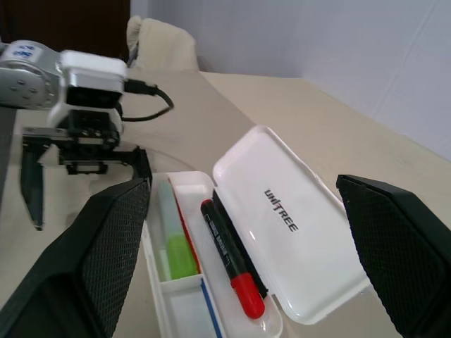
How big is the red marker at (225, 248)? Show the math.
Physical span ≈ 12.7 cm
Edge pixels: (203, 202), (259, 317)
Apparent span = √((259 − 203)² + (317 − 202)²) = 128 px
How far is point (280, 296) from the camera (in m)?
0.247
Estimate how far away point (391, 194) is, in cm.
7.4
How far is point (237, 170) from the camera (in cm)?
32.9
